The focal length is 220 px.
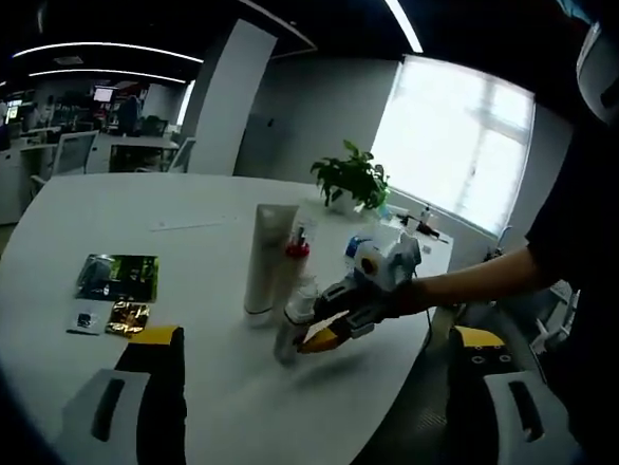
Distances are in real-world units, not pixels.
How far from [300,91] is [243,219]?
3.15 m

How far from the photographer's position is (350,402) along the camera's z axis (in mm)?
222

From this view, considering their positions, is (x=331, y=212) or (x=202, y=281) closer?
(x=202, y=281)

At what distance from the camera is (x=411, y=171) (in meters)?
2.26

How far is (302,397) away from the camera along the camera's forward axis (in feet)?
0.71

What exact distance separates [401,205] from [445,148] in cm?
83.1

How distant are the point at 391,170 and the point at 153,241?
248.9cm

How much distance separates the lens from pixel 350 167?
3.340 ft

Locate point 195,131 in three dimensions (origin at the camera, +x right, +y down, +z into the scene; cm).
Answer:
(-144.3, -126.0, 235.1)

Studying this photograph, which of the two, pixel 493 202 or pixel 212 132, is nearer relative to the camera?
pixel 493 202

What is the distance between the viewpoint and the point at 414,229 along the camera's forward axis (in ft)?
4.08

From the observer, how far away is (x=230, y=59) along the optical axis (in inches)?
82.93

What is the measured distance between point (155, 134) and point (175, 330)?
3.89m

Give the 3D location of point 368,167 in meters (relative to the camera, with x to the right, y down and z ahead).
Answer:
(0.278, -0.310, 1.008)

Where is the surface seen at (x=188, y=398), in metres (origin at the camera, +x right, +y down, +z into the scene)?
(-0.134, 0.180, 0.165)

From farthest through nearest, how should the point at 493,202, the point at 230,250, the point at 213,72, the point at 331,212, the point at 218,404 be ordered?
the point at 213,72 > the point at 493,202 > the point at 331,212 > the point at 230,250 > the point at 218,404

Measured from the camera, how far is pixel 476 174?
1805 mm

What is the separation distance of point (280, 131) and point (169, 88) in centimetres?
388.1

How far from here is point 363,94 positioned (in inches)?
95.58

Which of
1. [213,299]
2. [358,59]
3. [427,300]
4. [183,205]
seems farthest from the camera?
[358,59]

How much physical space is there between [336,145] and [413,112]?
1.09 m

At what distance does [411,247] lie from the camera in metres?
0.26
